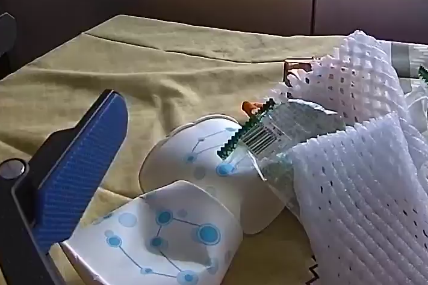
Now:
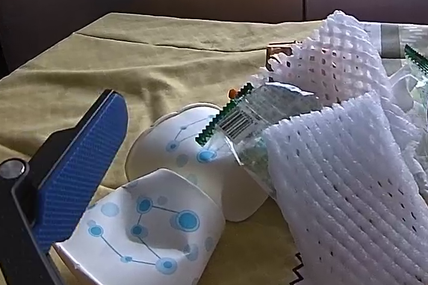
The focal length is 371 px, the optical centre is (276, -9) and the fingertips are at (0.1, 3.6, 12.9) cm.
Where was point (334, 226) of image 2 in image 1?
[354, 242]
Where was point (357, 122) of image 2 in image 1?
[379, 142]
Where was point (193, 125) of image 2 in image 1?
[211, 137]
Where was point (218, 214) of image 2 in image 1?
[237, 227]
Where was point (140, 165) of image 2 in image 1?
[156, 175]
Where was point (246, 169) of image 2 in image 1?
[268, 185]
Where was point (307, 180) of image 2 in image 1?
[332, 198]
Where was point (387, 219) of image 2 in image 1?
[403, 237]
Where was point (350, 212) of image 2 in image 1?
[369, 230]
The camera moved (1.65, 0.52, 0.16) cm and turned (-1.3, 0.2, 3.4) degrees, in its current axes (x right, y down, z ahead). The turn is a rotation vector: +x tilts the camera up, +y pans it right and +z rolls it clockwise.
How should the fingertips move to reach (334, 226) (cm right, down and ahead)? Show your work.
In image 1: (354, 242)
Lens distortion: too large to triangulate
Depth by eye ~ 14.3 cm
Right of the camera ~ 2.6 cm
Down from the camera ~ 10.7 cm
From the fingertips = (right, down, depth) - fingertips = (2.6, 10.7, 14.3) - (0.1, 3.6, 12.9) = (2.5, 7.1, 1.4) cm
Between the fingers? no
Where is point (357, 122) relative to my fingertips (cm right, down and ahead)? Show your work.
In image 1: (379, 142)
Lens distortion: too large to triangulate
Depth by eye ~ 17.9 cm
Right of the camera ~ 4.2 cm
Down from the camera ~ 6.8 cm
From the fingertips = (right, down, depth) - fingertips = (4.2, 6.8, 17.9) - (0.1, 3.6, 12.9) = (4.1, 3.2, 5.0) cm
Between the fingers? no
